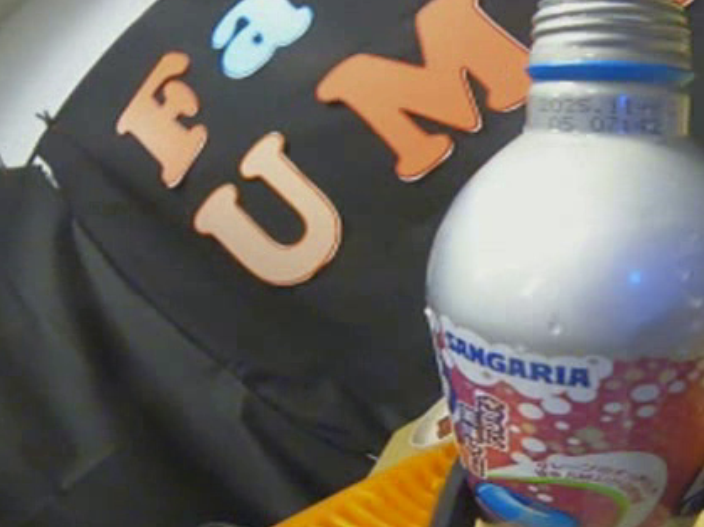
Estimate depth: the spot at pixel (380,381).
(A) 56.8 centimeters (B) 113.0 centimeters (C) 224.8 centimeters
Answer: (B) 113.0 centimeters
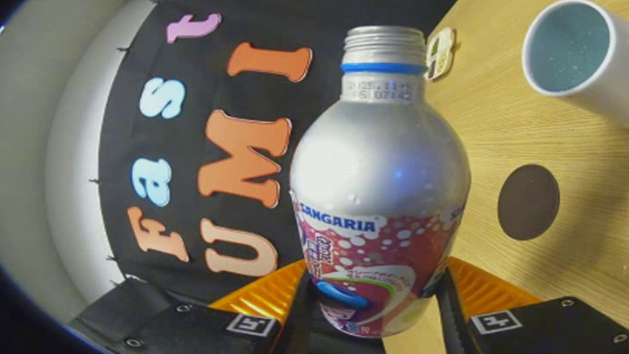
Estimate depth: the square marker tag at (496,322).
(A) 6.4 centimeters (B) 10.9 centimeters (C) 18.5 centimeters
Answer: (A) 6.4 centimeters
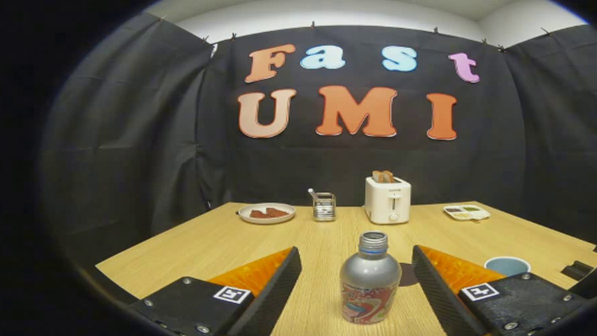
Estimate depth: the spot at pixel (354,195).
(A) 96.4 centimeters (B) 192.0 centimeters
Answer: (A) 96.4 centimeters
